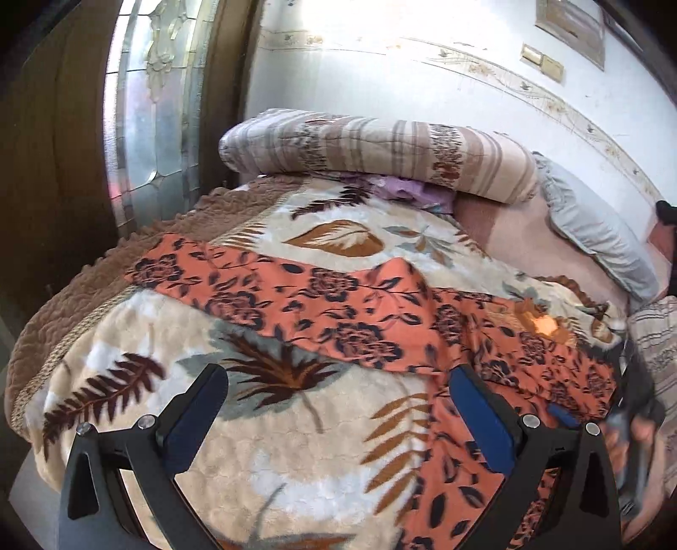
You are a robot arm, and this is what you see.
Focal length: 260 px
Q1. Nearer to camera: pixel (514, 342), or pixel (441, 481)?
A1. Pixel (441, 481).

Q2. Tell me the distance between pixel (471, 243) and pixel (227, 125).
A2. 35.8 inches.

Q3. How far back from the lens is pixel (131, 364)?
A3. 7.3 inches.

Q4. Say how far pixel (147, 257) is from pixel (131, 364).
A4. 6.5 inches.

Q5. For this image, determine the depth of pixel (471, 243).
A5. 21.9 inches.

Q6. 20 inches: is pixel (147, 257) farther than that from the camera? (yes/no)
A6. No.

